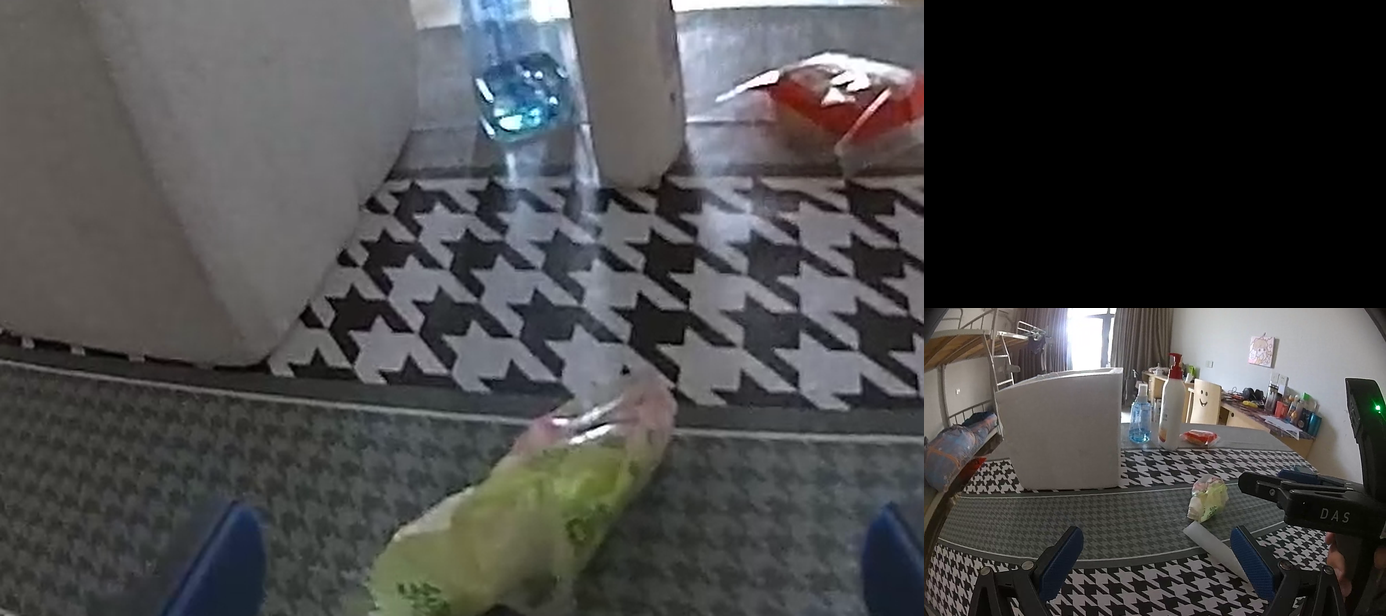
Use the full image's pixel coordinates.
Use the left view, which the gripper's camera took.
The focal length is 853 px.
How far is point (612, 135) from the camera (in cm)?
31.4
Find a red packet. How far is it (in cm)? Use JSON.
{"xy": [859, 104], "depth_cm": 30.7}
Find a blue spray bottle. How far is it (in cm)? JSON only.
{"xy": [512, 28], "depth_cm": 34.4}
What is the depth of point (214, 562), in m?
0.095
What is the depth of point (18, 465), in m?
0.264
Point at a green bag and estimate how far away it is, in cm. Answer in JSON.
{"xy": [526, 534], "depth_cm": 17.4}
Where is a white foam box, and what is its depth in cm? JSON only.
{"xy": [159, 139], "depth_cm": 22.5}
